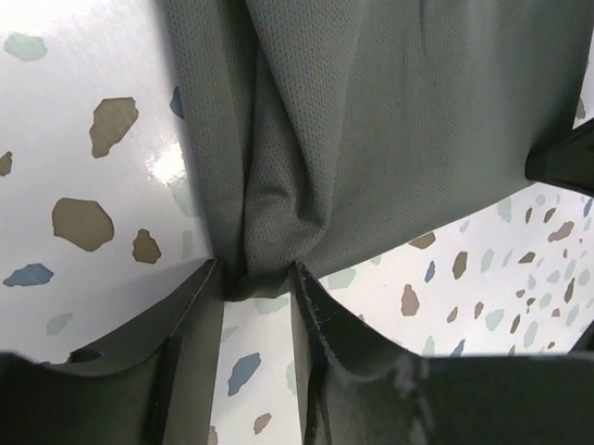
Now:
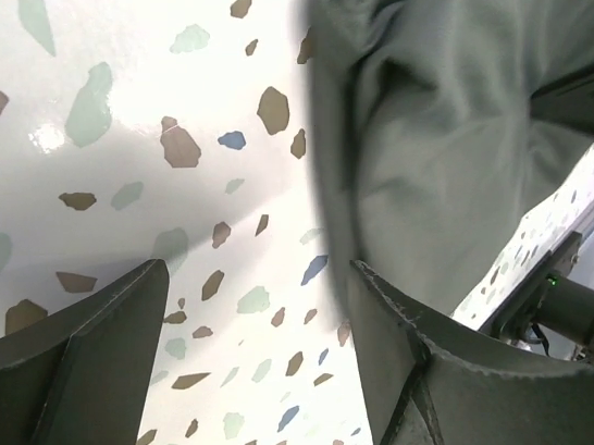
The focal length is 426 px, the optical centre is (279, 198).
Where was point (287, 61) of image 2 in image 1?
[76, 160]
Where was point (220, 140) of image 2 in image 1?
[7, 282]
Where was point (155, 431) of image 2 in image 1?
out of view
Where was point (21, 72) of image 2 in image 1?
out of view
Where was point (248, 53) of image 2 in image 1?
[3, 172]
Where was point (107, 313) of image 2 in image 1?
on the gripper
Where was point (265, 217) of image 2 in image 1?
hidden
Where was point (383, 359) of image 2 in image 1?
on the gripper
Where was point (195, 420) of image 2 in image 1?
out of view
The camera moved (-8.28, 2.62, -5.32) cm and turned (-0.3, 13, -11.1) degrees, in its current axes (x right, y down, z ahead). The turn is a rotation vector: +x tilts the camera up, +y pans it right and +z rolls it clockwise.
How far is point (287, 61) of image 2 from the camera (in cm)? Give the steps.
In image 1: (76, 160)
Lens distortion: small
Without the rotation = (76, 160) rotated by (0.3, -13, 11.1) degrees = (-45, 97)
Parallax in x = -45 - 287 = -332 px
Pixels from centre = -45 - 279 = -324 px
Depth = (focal length * move right - pixels from centre * move ahead) / parallax = (426 * (-8.28) - (-324) * (-5.32)) / (-332) = (-3527.28 - 1723.68) / (-332) = -5250.96 / (-332) = 15.8 cm
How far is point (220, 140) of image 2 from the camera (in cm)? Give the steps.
In image 1: (7, 282)
Lens distortion: small
Without the rotation = (7, 282) rotated by (0.3, -13, 11.1) degrees = (-169, 221)
Parallax in x = -169 - 220 = -389 px
Pixels from centre = -169 - 279 = -448 px
Depth = (focal length * move right - pixels from centre * move ahead) / parallax = (426 * (-8.28) - (-448) * (-5.32)) / (-389) = (-3527.28 - 2383.36) / (-389) = -5910.64 / (-389) = 15.2 cm
